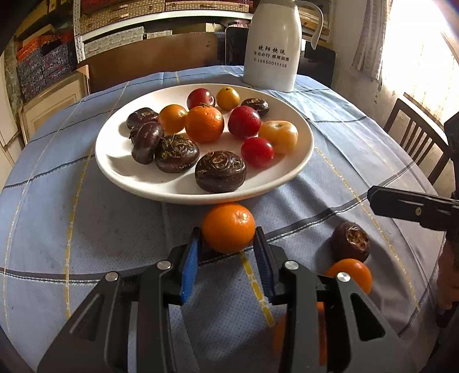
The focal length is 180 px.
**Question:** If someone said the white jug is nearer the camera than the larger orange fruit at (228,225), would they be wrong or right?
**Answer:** wrong

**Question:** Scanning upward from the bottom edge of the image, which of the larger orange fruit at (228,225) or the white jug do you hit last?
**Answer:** the white jug

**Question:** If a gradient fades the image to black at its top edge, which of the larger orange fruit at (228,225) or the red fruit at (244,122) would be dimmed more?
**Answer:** the red fruit

